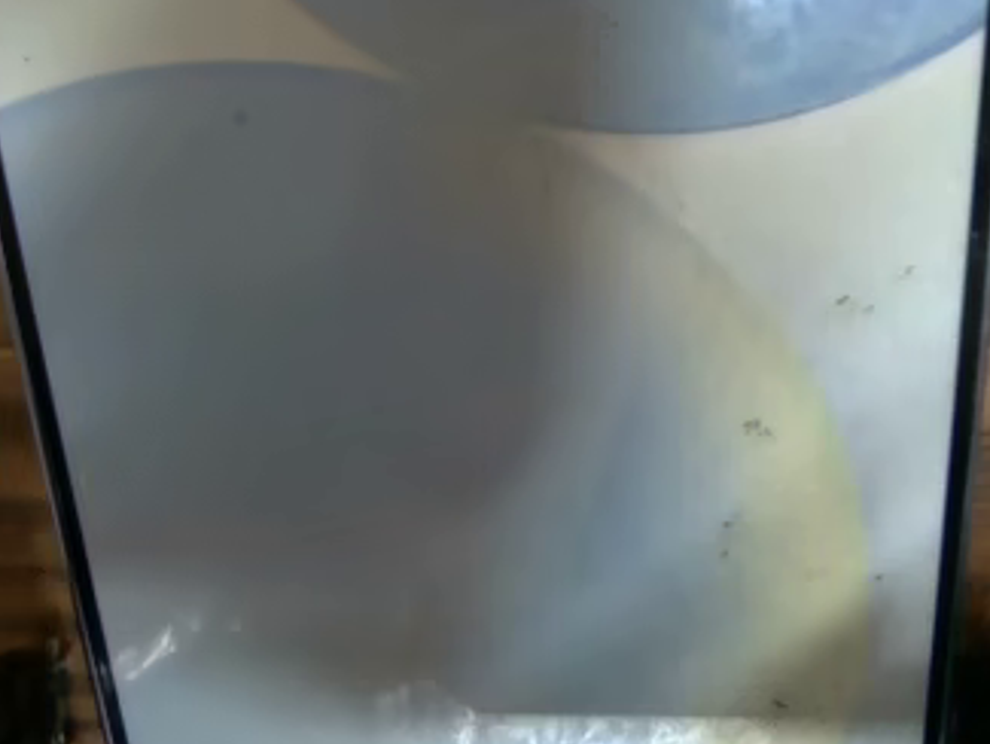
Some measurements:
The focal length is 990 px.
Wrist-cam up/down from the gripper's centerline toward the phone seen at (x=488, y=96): Up
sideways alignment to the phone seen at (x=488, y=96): 1 mm to the right
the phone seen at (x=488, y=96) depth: 74 mm
